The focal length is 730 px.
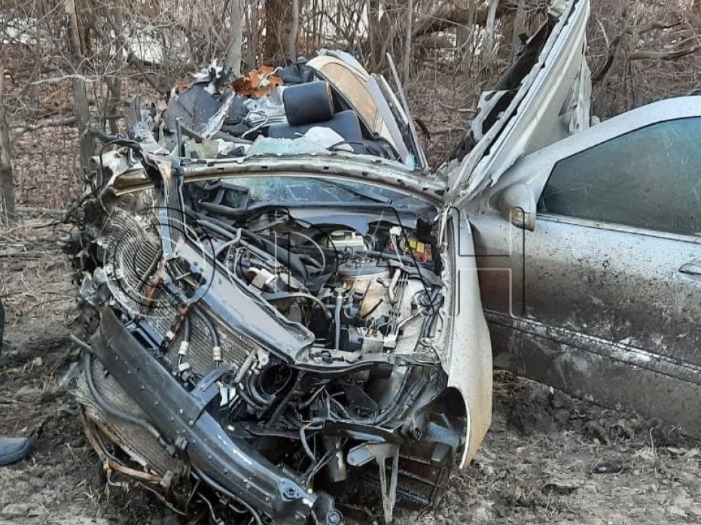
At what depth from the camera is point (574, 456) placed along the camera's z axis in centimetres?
352

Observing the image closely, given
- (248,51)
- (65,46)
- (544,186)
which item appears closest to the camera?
(544,186)

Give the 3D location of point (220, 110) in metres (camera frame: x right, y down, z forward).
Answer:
(-0.89, -1.04, 4.94)

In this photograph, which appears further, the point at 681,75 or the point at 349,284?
the point at 681,75

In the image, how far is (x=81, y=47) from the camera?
749 cm

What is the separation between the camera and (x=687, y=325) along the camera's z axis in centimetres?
312

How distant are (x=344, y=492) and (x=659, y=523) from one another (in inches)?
51.1

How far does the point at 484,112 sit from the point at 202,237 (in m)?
1.79

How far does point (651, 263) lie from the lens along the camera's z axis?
317cm

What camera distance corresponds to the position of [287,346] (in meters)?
2.65

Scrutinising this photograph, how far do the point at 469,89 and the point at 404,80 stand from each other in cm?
78

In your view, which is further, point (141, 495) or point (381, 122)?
point (381, 122)

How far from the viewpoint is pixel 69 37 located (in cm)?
708

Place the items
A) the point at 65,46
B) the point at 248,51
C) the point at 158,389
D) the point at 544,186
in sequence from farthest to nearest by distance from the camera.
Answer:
the point at 248,51 > the point at 65,46 > the point at 544,186 > the point at 158,389

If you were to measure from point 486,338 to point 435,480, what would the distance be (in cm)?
67

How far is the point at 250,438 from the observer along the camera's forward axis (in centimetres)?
267

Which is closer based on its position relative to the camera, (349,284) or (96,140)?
(349,284)

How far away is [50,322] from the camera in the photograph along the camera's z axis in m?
4.75

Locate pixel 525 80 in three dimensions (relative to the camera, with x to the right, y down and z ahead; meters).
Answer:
(0.82, -0.86, 3.46)

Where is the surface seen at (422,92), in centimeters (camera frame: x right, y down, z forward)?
(87, -206, 888)

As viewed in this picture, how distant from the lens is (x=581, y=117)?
408cm

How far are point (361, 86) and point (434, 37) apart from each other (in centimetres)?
432

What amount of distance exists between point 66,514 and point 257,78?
3.43 m
